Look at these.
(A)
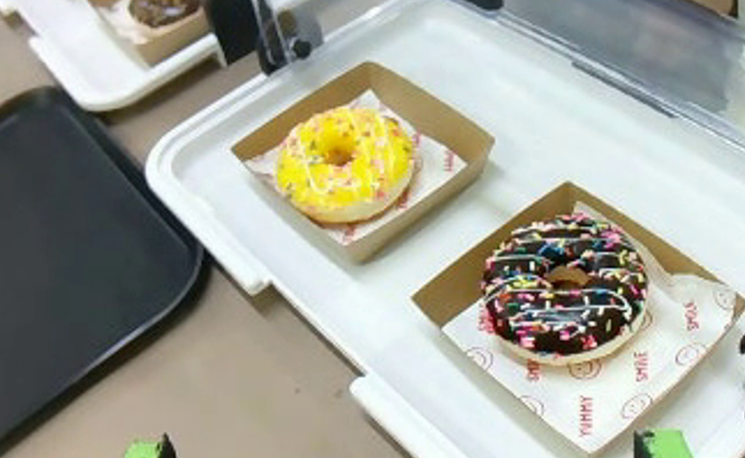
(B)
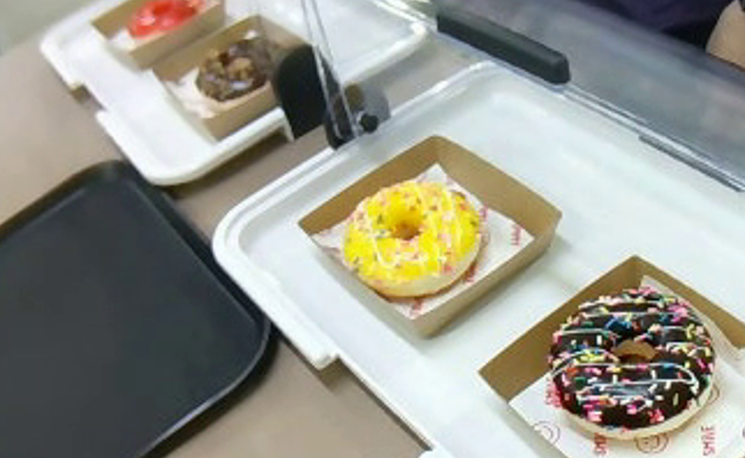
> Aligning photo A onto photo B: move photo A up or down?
down
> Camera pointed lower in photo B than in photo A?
no
